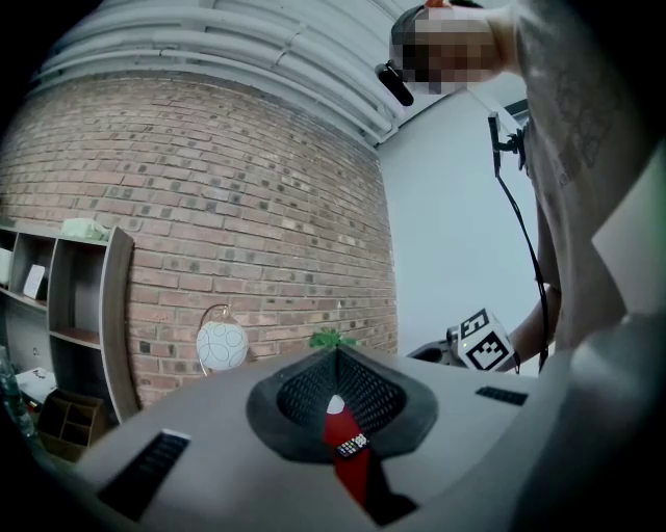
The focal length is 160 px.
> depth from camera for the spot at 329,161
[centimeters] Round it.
About 94 cm
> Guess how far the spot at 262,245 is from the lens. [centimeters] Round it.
About 61 cm
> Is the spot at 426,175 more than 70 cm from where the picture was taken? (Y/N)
Y
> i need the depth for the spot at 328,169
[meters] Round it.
About 0.92 m
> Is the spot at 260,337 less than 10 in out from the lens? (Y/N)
N
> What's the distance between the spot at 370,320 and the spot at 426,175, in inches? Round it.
About 46 in
